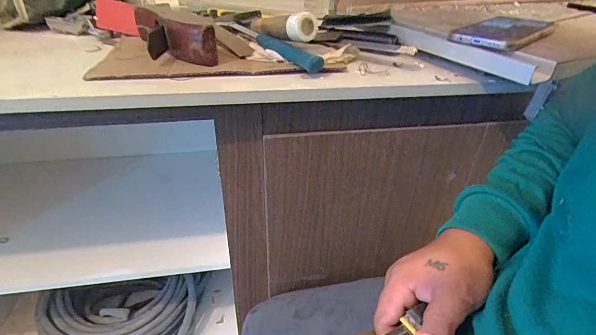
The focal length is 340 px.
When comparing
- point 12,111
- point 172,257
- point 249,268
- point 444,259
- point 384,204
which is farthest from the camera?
point 172,257

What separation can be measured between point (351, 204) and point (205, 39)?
30.4 cm

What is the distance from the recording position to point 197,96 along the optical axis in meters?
0.375

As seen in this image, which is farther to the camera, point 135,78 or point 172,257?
point 172,257

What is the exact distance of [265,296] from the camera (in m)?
0.617

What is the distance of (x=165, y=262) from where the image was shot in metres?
0.686

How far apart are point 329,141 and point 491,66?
210 millimetres

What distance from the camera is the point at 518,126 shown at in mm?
493

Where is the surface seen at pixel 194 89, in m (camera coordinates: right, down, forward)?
(-0.127, -0.096, 0.424)

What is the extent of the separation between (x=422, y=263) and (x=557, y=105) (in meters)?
0.249

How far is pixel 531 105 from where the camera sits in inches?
17.62

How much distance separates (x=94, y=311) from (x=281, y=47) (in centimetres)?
97.2

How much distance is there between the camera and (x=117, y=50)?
0.488 meters

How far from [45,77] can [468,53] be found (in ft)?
1.729

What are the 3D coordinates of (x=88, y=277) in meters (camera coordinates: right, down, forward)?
(-0.408, 0.215, 0.673)

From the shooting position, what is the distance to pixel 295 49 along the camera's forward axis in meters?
0.446

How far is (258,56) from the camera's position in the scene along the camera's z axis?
0.462m

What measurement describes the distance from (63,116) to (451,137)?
485 millimetres

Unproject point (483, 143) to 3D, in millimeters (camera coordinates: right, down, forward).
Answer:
(268, -35, 498)

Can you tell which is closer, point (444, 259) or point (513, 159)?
point (444, 259)

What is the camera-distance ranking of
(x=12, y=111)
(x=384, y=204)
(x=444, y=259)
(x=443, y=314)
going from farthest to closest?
(x=384, y=204), (x=12, y=111), (x=444, y=259), (x=443, y=314)

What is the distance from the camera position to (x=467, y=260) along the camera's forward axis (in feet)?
0.964
